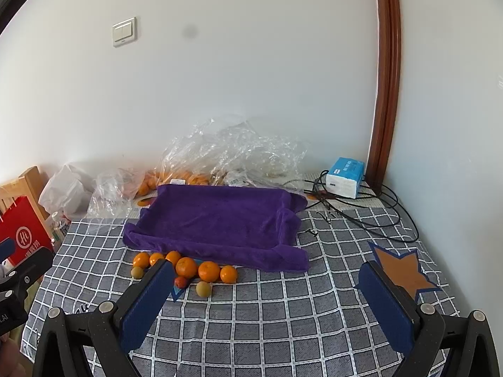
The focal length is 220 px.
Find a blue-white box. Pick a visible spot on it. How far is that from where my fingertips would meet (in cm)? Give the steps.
Where the fingertips would meet: at (268, 258), depth ≈ 12.9 cm
Blue-white box: at (345, 177), depth ≈ 54.9 cm
Ahead = object depth - fingertip depth = 54.9 - 12.9 = 42.0 cm
Right of the fingertips ≈ 20.7 cm
Down from the fingertips ≈ -9.3 cm
Straight-line distance = √(ahead² + right² + down²) = √(42.0² + 20.7² + (-9.3)²) = 47.7 cm
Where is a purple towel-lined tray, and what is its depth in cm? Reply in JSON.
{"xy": [220, 219], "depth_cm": 49.3}
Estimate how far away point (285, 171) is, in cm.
62.2
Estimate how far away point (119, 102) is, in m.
0.531
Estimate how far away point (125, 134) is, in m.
0.593
